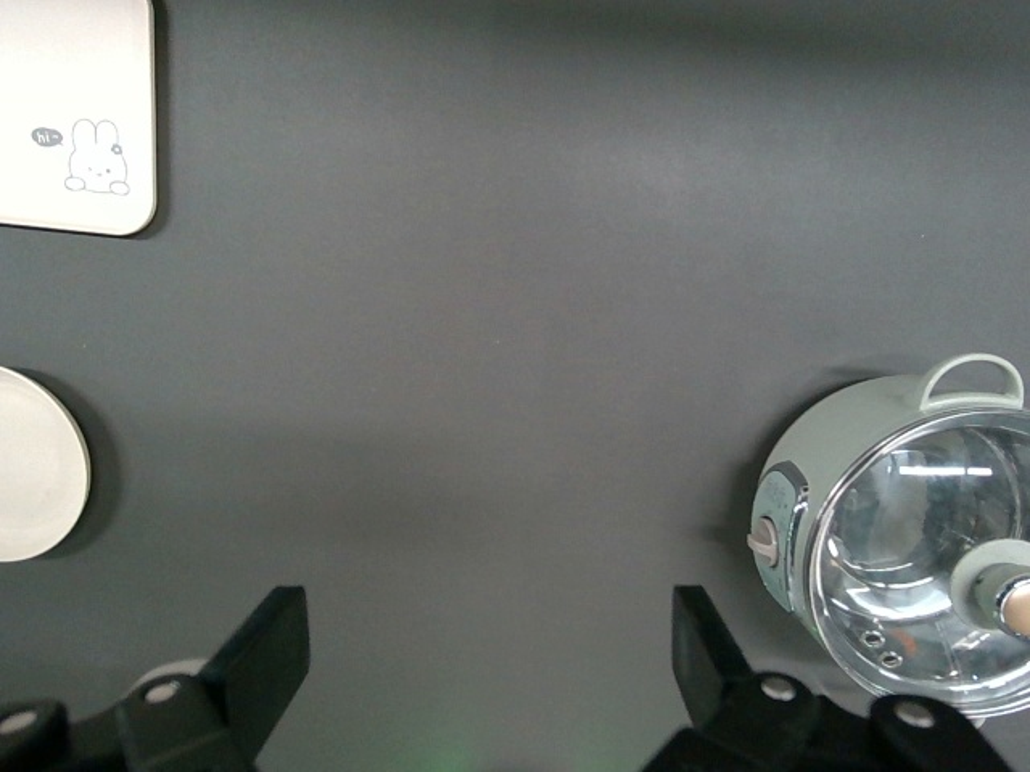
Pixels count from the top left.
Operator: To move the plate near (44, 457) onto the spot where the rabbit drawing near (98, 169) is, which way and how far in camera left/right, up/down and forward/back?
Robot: right 8.9 centimeters / up 26.6 centimeters / back 5.1 centimeters
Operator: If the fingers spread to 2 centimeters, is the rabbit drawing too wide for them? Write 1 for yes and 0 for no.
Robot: 1
